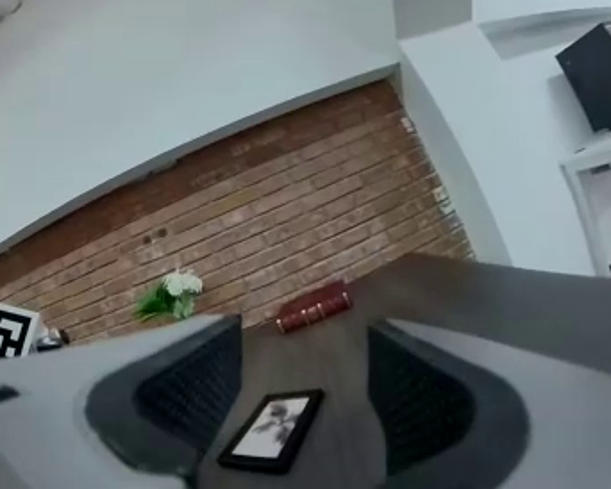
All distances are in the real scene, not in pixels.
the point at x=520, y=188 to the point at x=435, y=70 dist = 529 mm.
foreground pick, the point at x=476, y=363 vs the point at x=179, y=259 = The point at x=476, y=363.
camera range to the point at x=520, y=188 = 802 mm.
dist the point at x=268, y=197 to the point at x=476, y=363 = 939 mm.
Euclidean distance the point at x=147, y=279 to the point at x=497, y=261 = 1300 mm.
